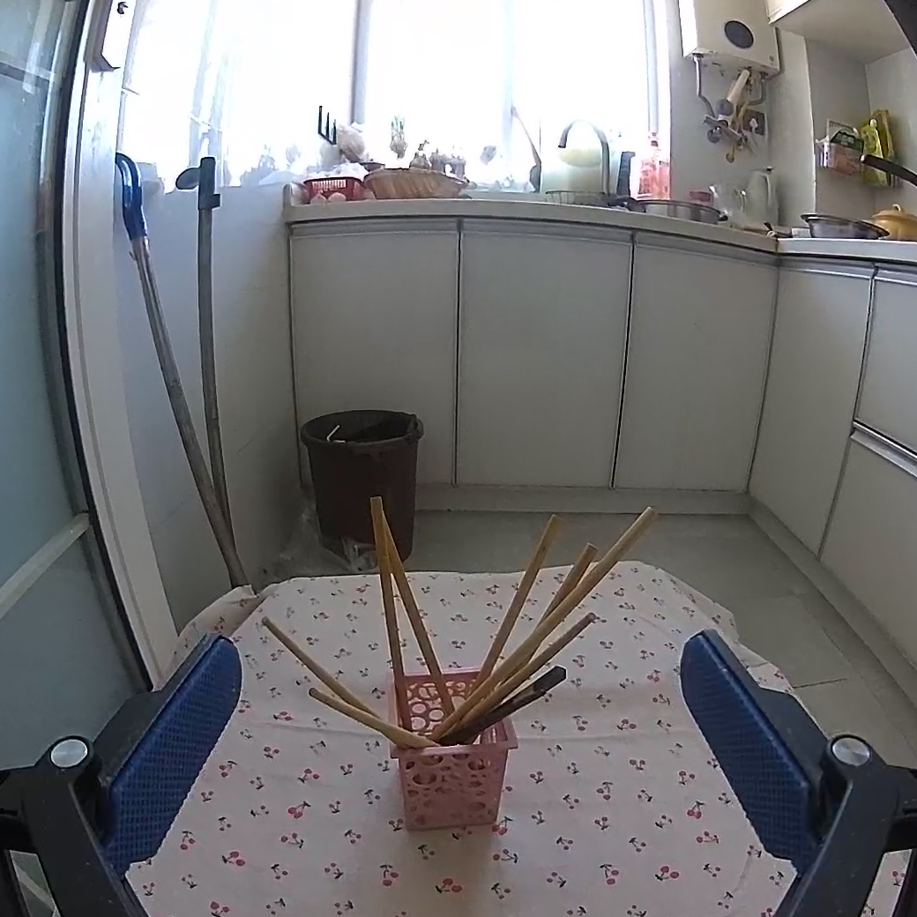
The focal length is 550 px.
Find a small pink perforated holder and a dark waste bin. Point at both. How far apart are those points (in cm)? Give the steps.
Small pink perforated holder: at (451, 785), depth ≈ 31.5 cm
Dark waste bin: at (358, 451), depth ≈ 103.0 cm
Offset in the image plane ≈ 32.7 cm
Depth offset = 103.0 − 31.5 = 71.5 cm
Straight-line distance = √(offset in the image plane² + depth offset²) = √(32.7² + 71.5²) = 78.6 cm
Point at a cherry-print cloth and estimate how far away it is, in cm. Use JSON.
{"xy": [618, 892], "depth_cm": 28.3}
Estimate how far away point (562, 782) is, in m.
0.381
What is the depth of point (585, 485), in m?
1.378
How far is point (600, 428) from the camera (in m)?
1.314
